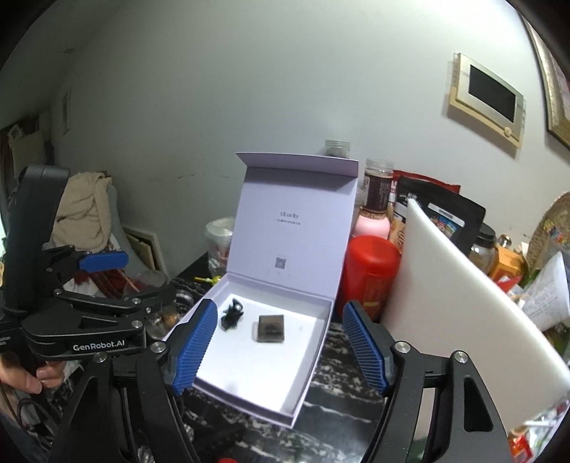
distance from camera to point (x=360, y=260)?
0.336 m, roughly.
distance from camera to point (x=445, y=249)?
0.175 m, roughly.
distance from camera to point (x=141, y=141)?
0.700 m, roughly.
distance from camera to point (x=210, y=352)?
0.331 m, roughly.
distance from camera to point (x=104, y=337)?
0.083 m, roughly.
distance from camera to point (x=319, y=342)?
0.353 m, roughly.
